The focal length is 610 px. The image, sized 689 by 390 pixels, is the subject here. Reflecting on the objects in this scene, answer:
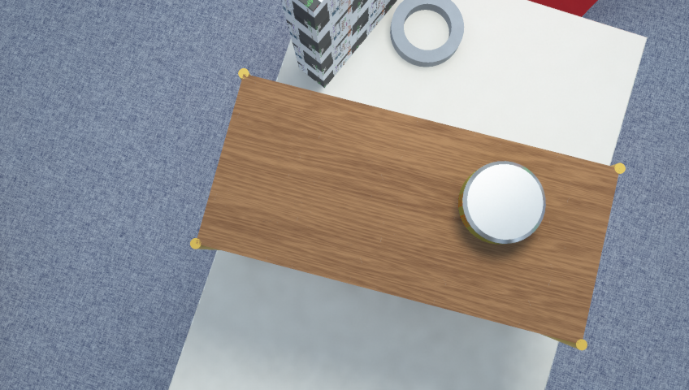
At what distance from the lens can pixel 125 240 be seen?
1.633 m

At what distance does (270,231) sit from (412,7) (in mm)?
501

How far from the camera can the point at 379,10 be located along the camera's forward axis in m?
0.943

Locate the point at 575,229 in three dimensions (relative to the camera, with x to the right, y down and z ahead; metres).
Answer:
(0.247, 0.037, 0.655)

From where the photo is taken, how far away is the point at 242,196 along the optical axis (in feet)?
2.168

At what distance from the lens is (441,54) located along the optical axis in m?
0.968

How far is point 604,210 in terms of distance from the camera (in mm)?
656

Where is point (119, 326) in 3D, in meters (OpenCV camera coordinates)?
(-0.593, 0.345, 1.611)

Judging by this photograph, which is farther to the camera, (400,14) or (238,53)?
(238,53)

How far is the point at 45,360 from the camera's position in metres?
1.603

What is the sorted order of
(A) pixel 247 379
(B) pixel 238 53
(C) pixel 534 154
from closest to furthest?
(C) pixel 534 154 < (A) pixel 247 379 < (B) pixel 238 53

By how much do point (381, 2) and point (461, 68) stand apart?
17.2 centimetres

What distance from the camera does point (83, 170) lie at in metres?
1.653

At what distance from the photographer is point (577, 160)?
66.2 cm

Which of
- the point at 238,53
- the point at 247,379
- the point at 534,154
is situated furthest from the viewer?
the point at 238,53

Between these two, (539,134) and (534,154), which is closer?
(534,154)

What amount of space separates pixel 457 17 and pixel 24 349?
138.1 cm

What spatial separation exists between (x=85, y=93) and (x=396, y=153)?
128.7 cm

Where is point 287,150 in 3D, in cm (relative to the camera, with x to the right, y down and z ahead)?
(-6.2, -4.8, 66.5)

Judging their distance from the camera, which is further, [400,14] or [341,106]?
[400,14]

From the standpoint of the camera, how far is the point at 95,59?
66.26 inches

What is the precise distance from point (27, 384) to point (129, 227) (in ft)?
1.583

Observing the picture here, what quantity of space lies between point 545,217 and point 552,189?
1.21 inches
